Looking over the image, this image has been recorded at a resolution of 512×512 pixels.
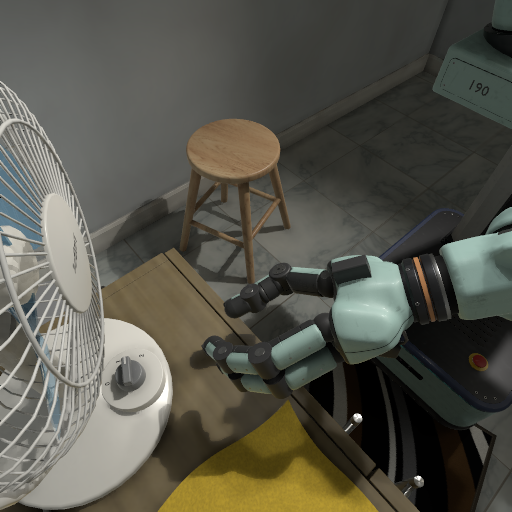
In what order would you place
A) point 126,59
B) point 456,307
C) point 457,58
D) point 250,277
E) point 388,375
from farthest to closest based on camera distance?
point 250,277, point 388,375, point 126,59, point 457,58, point 456,307

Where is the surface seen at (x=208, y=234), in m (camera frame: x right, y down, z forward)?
(-0.193, -0.087, 1.538)

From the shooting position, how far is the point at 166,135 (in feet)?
4.443

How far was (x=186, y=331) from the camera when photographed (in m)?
0.503

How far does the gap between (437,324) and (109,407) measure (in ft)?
2.944

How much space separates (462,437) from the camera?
1.094 meters

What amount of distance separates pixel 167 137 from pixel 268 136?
15.60 inches

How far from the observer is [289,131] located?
181.4 cm

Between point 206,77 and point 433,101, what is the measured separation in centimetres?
147.1

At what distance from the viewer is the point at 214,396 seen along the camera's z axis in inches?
17.86

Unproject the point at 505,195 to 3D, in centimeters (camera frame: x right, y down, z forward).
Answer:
(64.2, -15.6, 97.4)

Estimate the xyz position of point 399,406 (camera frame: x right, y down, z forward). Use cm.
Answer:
(43.4, 45.5, 114.3)

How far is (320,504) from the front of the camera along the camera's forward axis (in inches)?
15.26

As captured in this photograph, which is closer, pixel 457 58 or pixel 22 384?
pixel 22 384

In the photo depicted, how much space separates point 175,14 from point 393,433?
137.4cm

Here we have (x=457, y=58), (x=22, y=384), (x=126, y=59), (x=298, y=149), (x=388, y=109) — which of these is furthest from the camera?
(x=388, y=109)

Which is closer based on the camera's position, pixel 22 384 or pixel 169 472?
pixel 169 472

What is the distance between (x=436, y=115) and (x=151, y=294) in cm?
207.8

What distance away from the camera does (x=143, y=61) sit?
1126mm

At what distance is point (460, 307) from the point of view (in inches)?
11.99

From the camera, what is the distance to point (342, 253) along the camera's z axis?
1493mm

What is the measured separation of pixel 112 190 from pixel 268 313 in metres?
0.705
